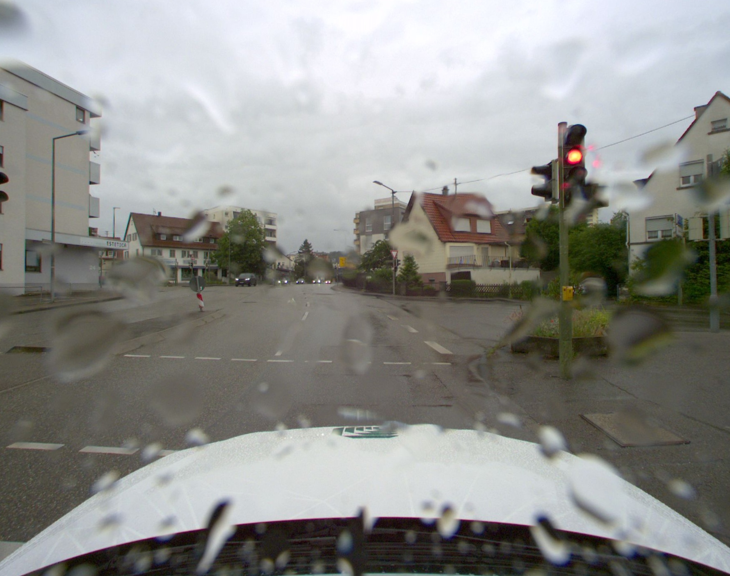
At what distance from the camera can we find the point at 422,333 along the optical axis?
34.8 feet

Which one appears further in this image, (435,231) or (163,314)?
(435,231)

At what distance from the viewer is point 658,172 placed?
22.8m

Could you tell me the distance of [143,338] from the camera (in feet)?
28.9

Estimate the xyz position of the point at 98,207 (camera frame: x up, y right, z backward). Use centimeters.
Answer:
(654, -2175, -3186)

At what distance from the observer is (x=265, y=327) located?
11514 millimetres

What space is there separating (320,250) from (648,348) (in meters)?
56.7

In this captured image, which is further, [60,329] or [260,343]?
[60,329]

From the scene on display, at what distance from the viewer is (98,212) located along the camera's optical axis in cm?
3177

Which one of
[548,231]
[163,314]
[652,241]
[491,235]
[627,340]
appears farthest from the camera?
[548,231]

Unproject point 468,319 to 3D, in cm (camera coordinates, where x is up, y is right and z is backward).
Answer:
(-105, 356, -1379)

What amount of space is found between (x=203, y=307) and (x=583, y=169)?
13.1 meters

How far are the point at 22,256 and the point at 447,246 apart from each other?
29327 mm

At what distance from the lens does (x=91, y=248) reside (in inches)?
1227

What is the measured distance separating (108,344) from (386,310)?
11.3m

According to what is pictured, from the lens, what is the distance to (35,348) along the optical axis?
759 centimetres

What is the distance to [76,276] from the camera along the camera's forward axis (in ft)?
98.2

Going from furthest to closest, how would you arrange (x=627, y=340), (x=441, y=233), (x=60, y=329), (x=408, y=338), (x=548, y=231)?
1. (x=548, y=231)
2. (x=441, y=233)
3. (x=60, y=329)
4. (x=408, y=338)
5. (x=627, y=340)

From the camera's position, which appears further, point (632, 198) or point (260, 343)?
point (632, 198)

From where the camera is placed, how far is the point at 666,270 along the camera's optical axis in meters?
20.7

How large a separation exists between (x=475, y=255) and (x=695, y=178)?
15.2 meters

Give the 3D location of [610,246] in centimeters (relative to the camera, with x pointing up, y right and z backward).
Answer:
(291, 1696, -2778)

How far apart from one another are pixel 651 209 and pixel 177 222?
249ft
